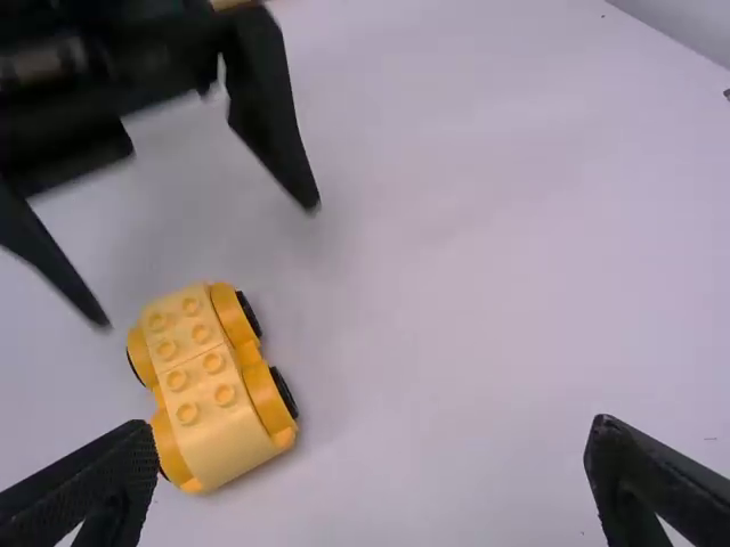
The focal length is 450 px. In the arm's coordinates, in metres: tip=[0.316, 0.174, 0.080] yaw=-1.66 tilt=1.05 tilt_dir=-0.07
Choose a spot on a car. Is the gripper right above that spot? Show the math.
Car: pixel (211, 382)
Going straight down, the gripper lands at: (384, 512)
Gap right in the picture: about -0.070 m
Gap up in the picture: about 0.046 m
Picture right, in the arm's axes = (cos(yaw), sin(yaw)) = (cos(-1.66), sin(-1.66)) = (-0.089, -0.996)
Picture up, in the arm's axes = (-sin(yaw), cos(yaw)) = (0.996, -0.089)
Move = gap right * picture right + gap up * picture up = -0.070 * (-0.089, -0.996) + 0.046 * (0.996, -0.089) = (0.052, 0.066) m
New position = tip + move = (0.316, 0.174) + (0.052, 0.066) = (0.368, 0.240) m
Length of the move = sqrt(0.052^2 + 0.066^2) = 0.084 m
Lined up (within 0.02 m)? 0.084 >= 0.02, so no
